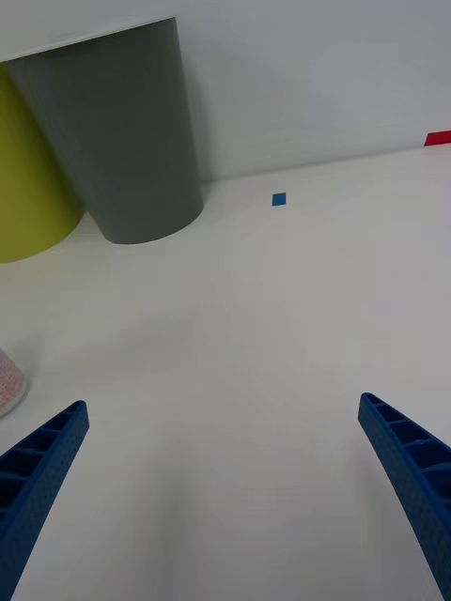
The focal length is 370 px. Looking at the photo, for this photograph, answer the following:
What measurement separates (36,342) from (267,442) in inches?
10.39

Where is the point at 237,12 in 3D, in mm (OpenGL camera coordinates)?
(20, 376, -471)

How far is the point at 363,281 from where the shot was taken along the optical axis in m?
0.348

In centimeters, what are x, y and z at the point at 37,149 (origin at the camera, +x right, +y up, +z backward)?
(-24.8, 20.7, -49.2)

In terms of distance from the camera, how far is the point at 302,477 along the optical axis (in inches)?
8.68

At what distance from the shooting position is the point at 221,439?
0.825ft

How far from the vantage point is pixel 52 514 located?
23.3 cm

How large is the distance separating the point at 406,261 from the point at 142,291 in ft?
0.898

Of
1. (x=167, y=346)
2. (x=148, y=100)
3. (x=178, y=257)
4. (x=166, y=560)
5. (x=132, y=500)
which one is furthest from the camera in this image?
(x=178, y=257)

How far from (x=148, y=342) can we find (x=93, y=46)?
0.280 metres

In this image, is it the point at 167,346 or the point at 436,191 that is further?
the point at 436,191

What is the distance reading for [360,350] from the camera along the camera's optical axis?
0.936 feet

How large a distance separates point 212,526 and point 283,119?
537 millimetres

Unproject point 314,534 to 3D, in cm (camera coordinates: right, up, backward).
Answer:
(5.0, -12.4, -19.6)

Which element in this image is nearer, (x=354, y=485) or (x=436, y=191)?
(x=354, y=485)

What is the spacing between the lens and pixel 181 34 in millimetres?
489

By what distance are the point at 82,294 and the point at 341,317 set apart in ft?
0.952

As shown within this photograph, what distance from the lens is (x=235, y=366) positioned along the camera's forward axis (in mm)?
299

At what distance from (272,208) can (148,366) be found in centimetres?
28.8

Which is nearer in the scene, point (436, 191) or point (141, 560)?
point (141, 560)

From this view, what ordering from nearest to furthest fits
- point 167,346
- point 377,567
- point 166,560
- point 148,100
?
point 377,567 → point 166,560 → point 167,346 → point 148,100

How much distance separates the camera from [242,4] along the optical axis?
1.526 ft

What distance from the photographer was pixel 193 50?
50.0cm
